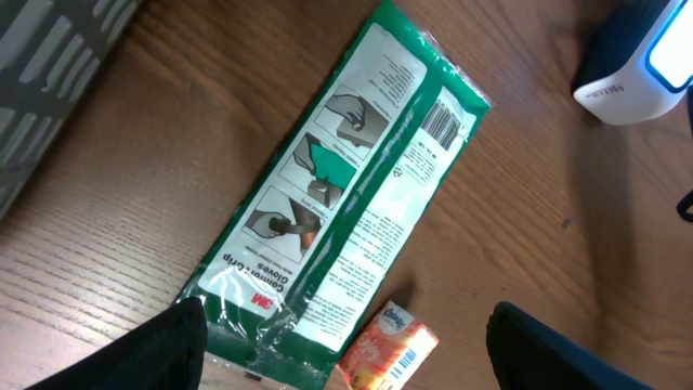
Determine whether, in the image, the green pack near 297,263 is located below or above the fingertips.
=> above
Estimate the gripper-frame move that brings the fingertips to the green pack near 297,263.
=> 3.9 cm left, 9.2 cm down, 14.6 cm forward
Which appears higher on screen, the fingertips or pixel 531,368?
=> the fingertips
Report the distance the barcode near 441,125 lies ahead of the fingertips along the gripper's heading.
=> 23.2 cm
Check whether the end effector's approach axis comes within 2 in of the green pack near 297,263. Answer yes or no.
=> no
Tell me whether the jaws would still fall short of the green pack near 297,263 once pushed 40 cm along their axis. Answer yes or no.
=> no
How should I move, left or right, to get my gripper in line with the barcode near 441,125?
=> right
